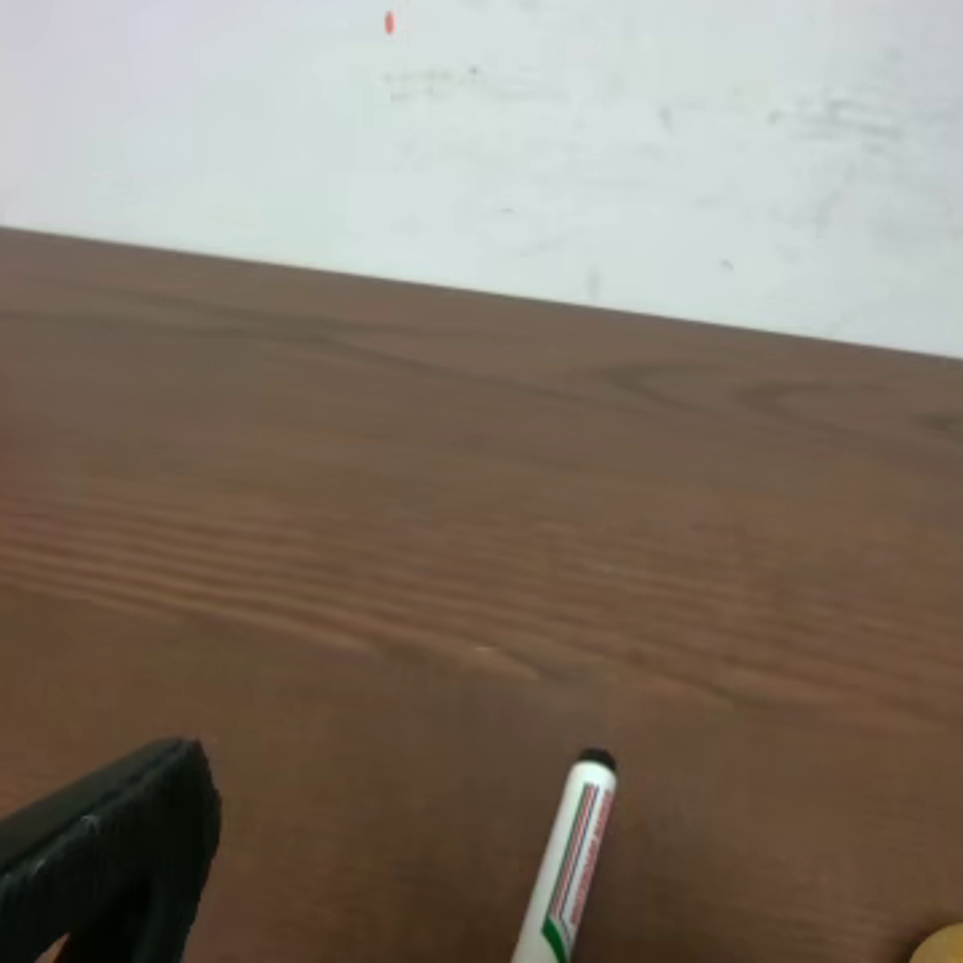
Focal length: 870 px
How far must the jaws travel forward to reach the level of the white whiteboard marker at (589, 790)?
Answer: ~12.9 centimeters
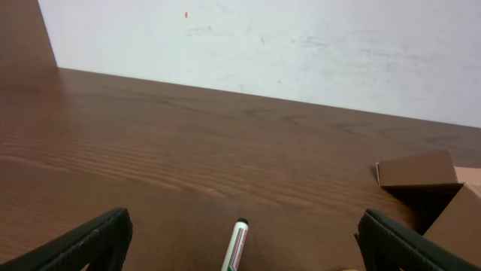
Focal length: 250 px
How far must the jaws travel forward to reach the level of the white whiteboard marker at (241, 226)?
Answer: ~12.7 centimeters
